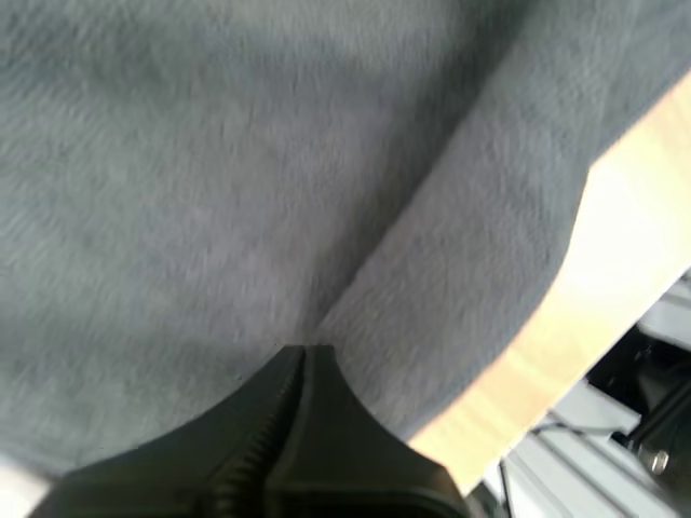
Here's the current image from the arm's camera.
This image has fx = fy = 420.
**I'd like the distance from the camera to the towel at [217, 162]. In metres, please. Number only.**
0.127

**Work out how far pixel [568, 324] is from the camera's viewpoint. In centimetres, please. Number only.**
17.1

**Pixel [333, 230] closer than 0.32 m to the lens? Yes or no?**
yes

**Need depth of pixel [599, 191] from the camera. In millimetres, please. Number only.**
164

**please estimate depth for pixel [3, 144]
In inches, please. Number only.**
4.3

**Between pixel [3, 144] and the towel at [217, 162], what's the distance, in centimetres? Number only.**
5.3

